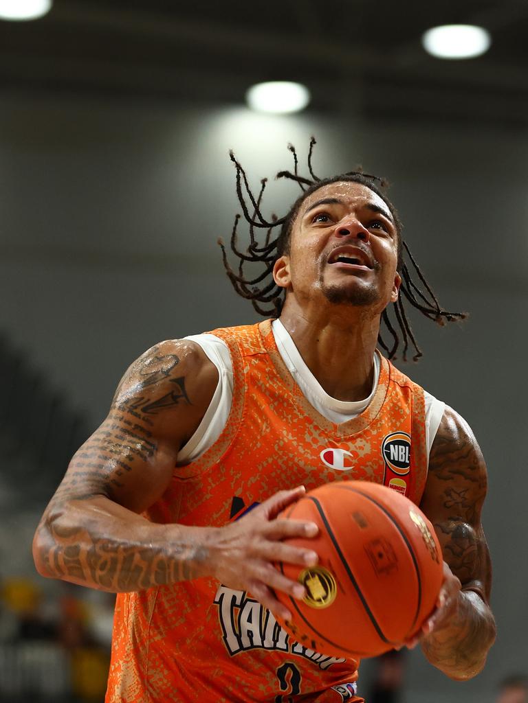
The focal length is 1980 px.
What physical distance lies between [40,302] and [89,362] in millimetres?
738

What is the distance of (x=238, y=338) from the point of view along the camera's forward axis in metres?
6.34

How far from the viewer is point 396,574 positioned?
4582 millimetres

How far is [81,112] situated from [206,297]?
226 cm

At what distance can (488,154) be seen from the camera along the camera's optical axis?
20.4 metres

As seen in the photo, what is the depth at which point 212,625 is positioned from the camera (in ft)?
19.1

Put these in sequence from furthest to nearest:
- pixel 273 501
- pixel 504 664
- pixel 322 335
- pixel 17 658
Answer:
1. pixel 504 664
2. pixel 17 658
3. pixel 322 335
4. pixel 273 501

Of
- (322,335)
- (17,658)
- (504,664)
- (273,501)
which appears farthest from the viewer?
(504,664)

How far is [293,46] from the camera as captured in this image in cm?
1998

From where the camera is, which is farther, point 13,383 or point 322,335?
point 13,383

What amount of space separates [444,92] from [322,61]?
140 cm

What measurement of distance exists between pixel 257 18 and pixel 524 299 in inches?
154

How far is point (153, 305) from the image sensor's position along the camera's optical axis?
63.0ft

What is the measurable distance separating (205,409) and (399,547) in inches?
50.4

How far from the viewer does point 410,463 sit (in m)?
6.36

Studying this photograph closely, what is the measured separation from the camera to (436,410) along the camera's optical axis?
6.71m

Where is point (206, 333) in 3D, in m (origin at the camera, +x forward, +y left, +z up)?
(6.34, 0.18, 0.06)

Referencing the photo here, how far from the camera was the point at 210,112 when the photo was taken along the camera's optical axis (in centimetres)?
1987

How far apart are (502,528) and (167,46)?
5808 millimetres

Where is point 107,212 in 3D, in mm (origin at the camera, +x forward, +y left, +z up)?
(19250, 1523, 1356)

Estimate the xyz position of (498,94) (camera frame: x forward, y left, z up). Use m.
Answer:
(20.64, -2.45, 2.69)

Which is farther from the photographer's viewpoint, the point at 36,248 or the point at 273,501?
the point at 36,248

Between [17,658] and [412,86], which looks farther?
[412,86]
